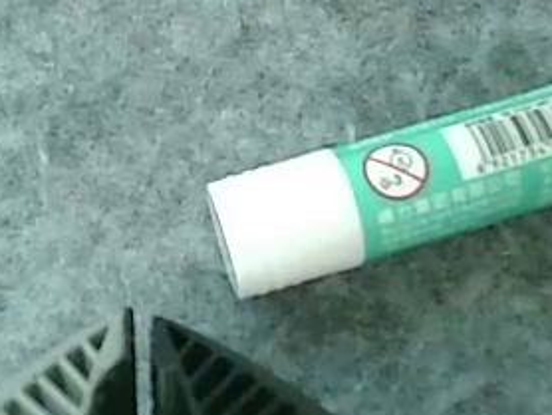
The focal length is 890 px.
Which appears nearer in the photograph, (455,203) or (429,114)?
(455,203)

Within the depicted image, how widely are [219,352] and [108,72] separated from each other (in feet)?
0.207

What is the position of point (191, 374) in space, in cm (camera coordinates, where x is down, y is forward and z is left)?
(2.3, 12.1, 1.1)

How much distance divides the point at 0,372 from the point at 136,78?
2.24 inches

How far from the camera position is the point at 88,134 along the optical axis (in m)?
0.159

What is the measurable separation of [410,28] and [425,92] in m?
0.013

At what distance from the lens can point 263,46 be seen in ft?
0.541

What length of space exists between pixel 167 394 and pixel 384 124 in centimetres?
6.9

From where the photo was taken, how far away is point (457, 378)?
15.4 centimetres

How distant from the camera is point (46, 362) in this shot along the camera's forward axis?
11.6 cm

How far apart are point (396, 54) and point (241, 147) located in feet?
0.111

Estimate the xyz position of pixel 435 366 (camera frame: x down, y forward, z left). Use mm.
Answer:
(27, 154, -27)

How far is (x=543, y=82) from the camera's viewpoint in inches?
6.57

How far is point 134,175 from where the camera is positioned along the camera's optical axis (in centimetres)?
15.8

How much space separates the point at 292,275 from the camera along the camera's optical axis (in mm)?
142

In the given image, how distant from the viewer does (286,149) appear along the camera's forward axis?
6.33 inches

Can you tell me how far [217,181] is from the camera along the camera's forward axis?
145 mm

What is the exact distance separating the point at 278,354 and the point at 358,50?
0.188ft

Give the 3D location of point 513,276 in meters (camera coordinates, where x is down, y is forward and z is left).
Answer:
(0.012, 0.158, -0.041)

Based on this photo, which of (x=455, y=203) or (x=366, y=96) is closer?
(x=455, y=203)
